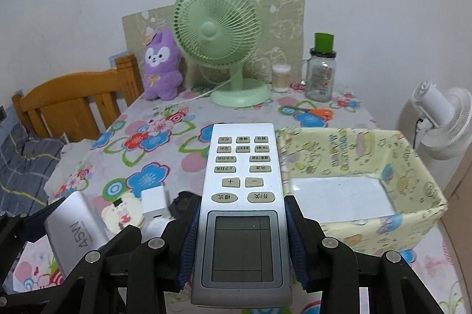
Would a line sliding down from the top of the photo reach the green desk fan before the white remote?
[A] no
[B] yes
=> B
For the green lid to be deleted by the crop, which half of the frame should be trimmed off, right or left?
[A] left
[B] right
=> B
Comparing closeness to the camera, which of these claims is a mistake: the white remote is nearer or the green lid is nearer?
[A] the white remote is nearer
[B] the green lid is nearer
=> B
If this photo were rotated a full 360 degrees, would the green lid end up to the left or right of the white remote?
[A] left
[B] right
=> B
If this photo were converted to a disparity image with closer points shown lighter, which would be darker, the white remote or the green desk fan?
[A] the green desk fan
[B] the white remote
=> A
